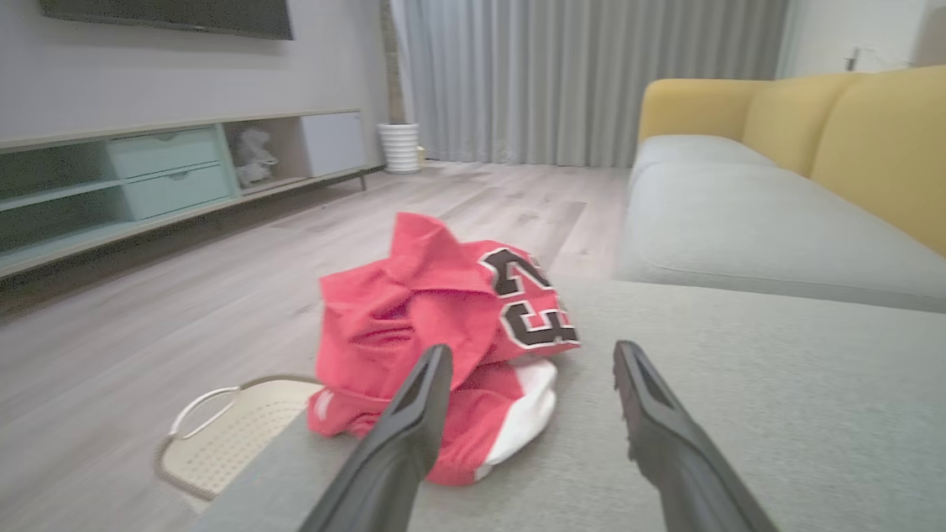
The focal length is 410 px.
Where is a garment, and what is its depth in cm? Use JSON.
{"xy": [457, 294], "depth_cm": 27.7}
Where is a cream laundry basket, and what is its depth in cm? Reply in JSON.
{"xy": [203, 456], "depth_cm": 62.3}
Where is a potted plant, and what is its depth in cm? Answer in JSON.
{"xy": [397, 131], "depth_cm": 319.7}
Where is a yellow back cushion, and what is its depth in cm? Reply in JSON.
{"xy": [942, 153], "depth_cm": 78.9}
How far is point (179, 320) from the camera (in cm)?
119.9
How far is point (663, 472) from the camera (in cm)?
7.9
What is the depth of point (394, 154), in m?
3.287
